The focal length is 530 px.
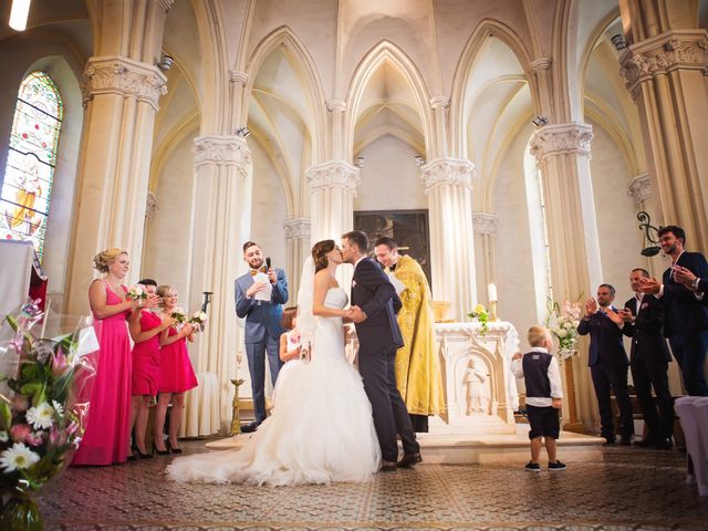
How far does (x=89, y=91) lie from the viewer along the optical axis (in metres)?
6.55

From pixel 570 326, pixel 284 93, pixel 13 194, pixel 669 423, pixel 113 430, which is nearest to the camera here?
pixel 113 430

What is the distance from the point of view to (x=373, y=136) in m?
16.7

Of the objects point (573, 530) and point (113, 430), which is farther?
point (113, 430)

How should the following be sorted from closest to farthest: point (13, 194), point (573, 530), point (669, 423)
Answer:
point (573, 530)
point (669, 423)
point (13, 194)

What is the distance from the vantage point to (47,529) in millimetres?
2148

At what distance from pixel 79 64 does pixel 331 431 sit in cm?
1137

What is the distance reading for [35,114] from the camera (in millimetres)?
10891

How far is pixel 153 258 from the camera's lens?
1434cm

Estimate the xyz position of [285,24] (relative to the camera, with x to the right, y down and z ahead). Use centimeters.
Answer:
(-149, -526, 1148)

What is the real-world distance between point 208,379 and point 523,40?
9.09m

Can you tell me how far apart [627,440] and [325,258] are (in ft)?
13.9

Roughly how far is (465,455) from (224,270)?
554cm

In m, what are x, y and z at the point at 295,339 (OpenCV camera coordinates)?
(-0.61, 0.77, 5.47)

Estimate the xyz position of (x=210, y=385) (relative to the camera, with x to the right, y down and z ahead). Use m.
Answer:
(-2.16, 1.81, 7.92)

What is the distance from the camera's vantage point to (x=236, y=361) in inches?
345

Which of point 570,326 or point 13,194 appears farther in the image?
point 13,194

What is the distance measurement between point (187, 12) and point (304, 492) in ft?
34.5

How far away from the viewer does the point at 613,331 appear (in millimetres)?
6137

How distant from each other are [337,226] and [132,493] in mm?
8640

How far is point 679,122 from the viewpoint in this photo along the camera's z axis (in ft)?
19.3

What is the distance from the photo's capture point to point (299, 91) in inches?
526

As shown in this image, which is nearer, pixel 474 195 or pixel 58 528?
pixel 58 528
